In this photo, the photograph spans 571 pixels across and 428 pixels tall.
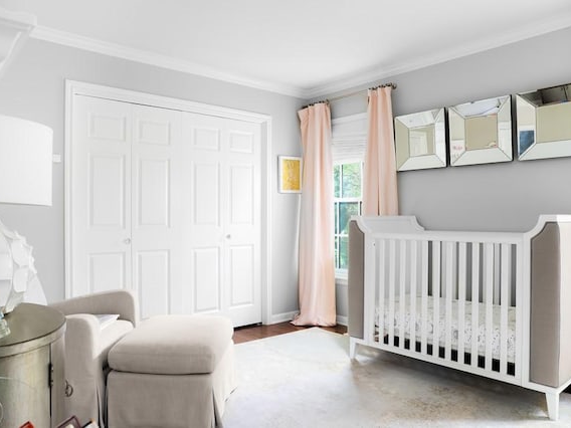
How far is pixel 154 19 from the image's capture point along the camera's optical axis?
9.65 ft

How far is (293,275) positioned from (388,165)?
5.08ft

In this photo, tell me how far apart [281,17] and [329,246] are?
2.24 m

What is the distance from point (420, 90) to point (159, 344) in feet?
9.35

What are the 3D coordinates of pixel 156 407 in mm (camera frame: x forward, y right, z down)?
(2192, -629, 941)

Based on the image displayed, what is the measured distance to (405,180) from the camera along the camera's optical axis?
3.86 m

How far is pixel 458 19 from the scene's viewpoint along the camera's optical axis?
2987 millimetres

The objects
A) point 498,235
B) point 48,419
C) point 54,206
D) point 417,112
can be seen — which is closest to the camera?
point 48,419

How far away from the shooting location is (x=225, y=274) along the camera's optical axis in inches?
166

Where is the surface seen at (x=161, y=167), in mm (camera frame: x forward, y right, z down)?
(3754, -1035, -389)

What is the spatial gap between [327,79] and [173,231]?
2.03m

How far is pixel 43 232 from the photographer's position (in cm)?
312

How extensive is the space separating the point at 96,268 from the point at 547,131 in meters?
3.32

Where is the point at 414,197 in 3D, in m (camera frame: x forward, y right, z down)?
(3.79, 1.08, -0.14)

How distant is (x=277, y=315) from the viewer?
454cm

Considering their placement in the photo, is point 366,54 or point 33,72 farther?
point 366,54

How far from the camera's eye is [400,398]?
262 centimetres

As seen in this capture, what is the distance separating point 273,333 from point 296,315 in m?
0.58

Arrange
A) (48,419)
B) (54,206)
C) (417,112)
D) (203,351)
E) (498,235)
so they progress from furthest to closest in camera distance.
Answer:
(417,112) > (54,206) > (498,235) > (203,351) > (48,419)

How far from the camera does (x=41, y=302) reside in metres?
2.46

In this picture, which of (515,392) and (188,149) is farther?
(188,149)

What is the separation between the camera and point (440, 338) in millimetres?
2850

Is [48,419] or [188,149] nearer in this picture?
[48,419]
